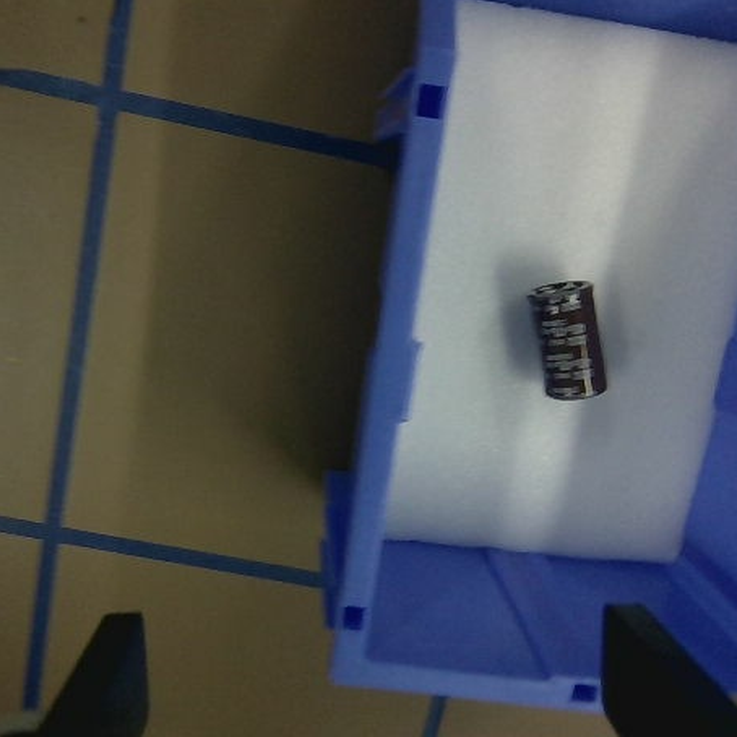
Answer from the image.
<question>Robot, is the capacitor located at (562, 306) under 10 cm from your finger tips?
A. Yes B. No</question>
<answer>B</answer>
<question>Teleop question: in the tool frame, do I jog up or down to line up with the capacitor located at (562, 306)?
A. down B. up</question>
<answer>B</answer>
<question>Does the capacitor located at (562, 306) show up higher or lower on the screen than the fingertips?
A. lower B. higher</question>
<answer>B</answer>
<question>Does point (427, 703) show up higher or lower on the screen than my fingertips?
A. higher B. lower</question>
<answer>B</answer>
